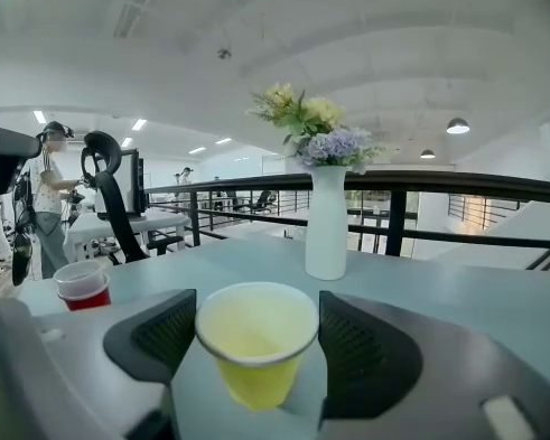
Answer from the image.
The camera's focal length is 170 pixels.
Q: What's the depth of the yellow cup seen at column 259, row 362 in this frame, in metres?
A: 0.06 m
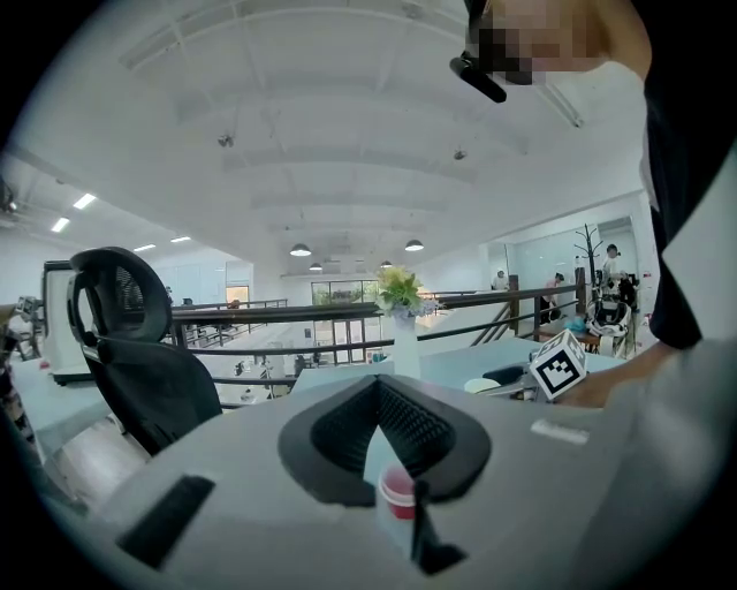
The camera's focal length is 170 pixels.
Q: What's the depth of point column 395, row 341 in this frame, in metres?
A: 0.58 m
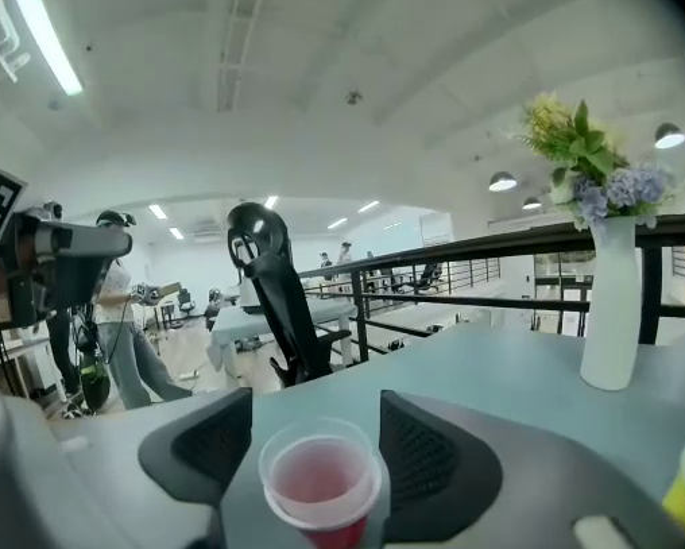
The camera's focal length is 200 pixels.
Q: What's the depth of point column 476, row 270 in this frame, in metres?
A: 5.10 m
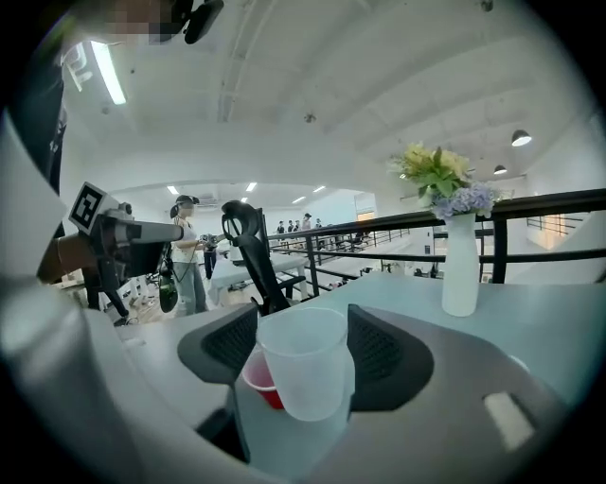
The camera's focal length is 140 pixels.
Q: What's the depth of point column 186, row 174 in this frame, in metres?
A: 2.09 m
